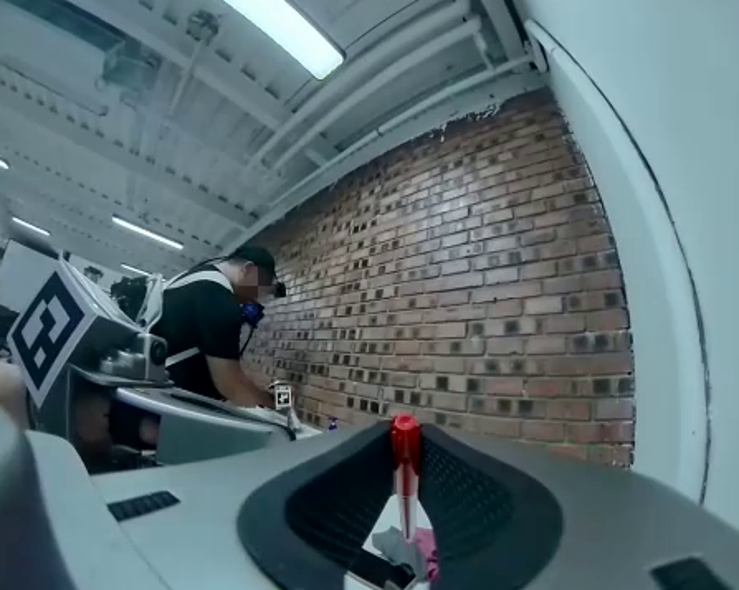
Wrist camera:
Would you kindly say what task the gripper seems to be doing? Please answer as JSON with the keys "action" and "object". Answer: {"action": "holding", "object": "slim pen-like item with a red top"}
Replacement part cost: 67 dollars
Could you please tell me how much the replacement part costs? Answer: The replacement part costs 67 dollars.
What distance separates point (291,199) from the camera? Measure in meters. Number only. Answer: 2.3
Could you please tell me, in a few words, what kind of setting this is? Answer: Indoor room with a brick wall
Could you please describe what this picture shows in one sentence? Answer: A wide-angle view from a gripper shows its dark jaws around a slim, red-topped object, with a person in a dark cap leaning forward beside a brick wall.
